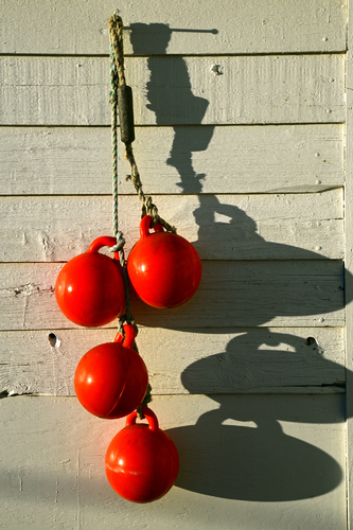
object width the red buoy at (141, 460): 14.6 centimetres
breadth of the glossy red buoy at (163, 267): 14.5 centimetres
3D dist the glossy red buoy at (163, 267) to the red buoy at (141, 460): 38.3 centimetres
